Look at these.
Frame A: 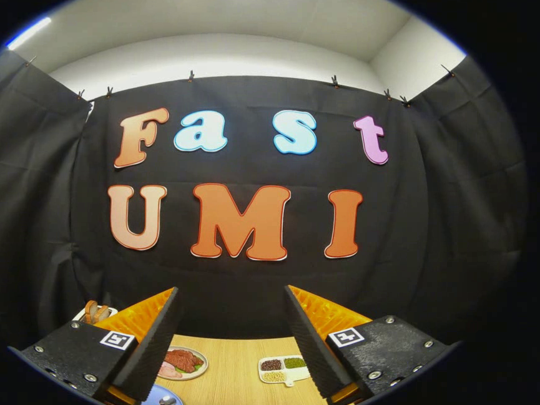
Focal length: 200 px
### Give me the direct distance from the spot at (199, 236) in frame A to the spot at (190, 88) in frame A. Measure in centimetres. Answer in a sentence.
The spot at (199, 236) in frame A and the spot at (190, 88) in frame A are 79.7 centimeters apart.

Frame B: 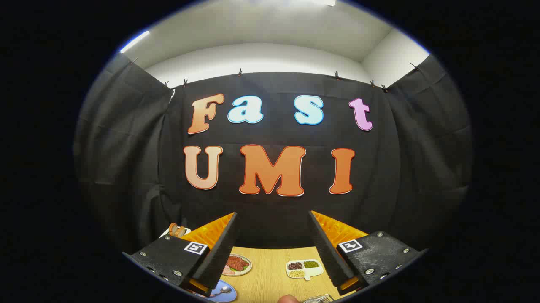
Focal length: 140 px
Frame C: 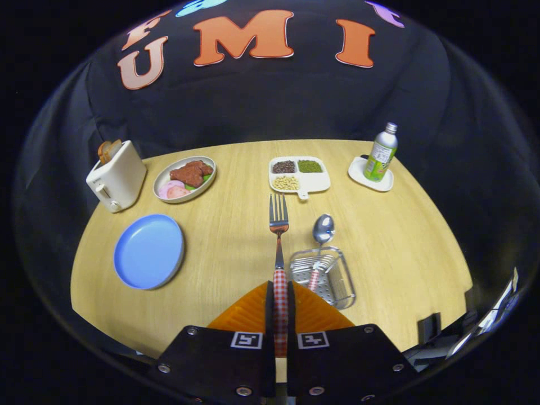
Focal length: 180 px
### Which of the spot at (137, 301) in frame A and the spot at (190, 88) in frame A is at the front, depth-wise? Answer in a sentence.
In the depth comparison of the spot at (137, 301) in frame A and the spot at (190, 88) in frame A, the closer one is the spot at (137, 301) in frame A.

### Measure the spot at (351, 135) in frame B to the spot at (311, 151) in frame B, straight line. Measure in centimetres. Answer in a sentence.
distance from the spot at (351, 135) in frame B to the spot at (311, 151) in frame B is roughly 29.5 centimeters

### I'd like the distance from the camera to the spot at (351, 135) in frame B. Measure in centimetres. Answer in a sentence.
The z-distance from the camera to the spot at (351, 135) in frame B is 75.5 centimeters.

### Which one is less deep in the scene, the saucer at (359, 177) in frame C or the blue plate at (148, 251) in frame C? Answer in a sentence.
From the camera's viewpoint, the closer of the saucer at (359, 177) in frame C and the blue plate at (148, 251) in frame C is the blue plate.

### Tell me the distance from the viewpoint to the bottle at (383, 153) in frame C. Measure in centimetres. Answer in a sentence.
The distance from the camera to the bottle at (383, 153) in frame C is 37.9 centimeters.

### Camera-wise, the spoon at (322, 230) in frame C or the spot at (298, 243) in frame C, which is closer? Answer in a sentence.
In the comparison between the spoon at (322, 230) in frame C and the spot at (298, 243) in frame C, the closer to the camera is the spoon at (322, 230) in frame C.

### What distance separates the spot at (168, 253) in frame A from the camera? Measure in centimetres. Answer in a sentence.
The image puts the spot at (168, 253) in frame A at a depth of 70.2 centimeters.

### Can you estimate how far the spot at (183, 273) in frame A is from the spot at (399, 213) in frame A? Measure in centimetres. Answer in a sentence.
The estimated distance from the spot at (183, 273) in frame A to the spot at (399, 213) in frame A is 97.6 centimeters.

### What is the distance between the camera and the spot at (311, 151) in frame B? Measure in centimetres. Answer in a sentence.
Relative to the camera, the spot at (311, 151) in frame B sits at a depth of 75.2 centimeters.

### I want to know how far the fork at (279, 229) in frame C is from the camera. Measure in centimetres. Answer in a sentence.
Along the camera's viewing axis, the fork at (279, 229) in frame C is 21.6 centimeters out.

